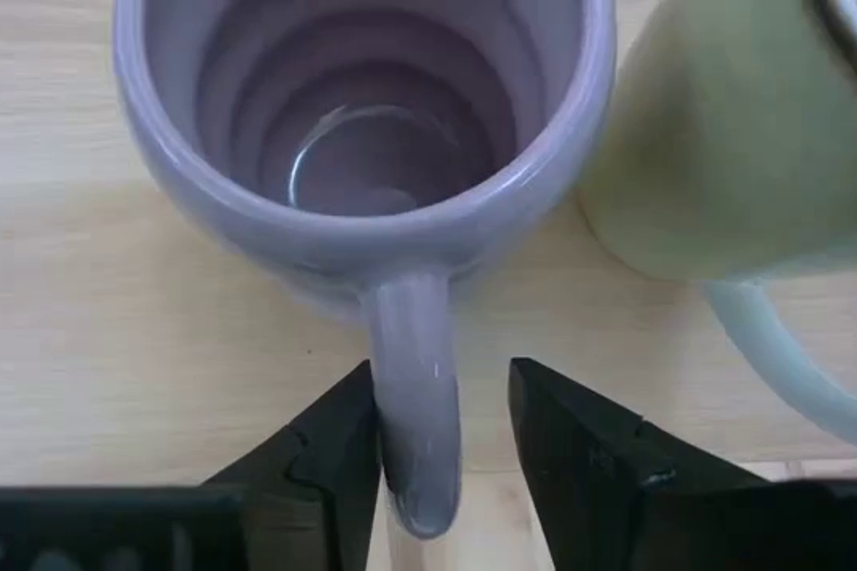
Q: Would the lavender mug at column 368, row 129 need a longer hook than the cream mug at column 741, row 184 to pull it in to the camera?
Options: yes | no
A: yes
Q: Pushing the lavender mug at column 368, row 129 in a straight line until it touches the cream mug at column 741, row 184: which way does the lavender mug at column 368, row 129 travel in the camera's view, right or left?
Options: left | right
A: right
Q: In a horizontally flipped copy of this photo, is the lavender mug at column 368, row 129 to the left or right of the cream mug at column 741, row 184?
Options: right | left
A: right
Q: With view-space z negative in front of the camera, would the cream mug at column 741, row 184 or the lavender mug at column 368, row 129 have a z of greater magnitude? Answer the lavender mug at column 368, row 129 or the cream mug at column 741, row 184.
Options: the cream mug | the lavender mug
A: the lavender mug
